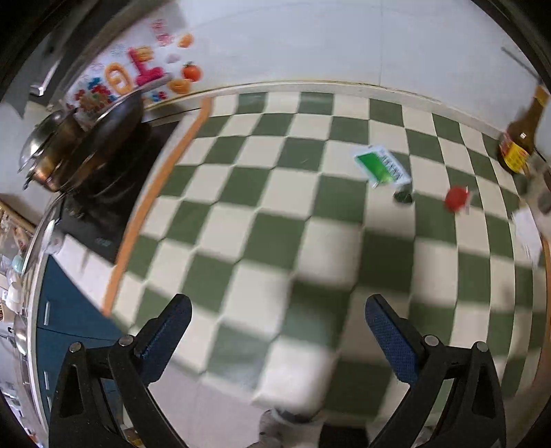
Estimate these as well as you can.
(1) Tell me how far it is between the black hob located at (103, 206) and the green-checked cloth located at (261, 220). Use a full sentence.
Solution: The segment joining the black hob located at (103, 206) and the green-checked cloth located at (261, 220) has a length of 16.5 inches.
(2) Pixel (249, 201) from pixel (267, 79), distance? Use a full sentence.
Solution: The vector from pixel (249, 201) to pixel (267, 79) has a length of 12.2 inches.
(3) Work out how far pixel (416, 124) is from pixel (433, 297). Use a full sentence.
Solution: The real-world distance between pixel (416, 124) and pixel (433, 297) is approximately 12.9 inches.
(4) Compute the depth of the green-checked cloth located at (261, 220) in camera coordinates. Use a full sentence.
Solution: Looking through the camera, the green-checked cloth located at (261, 220) is about 11.4 inches away.
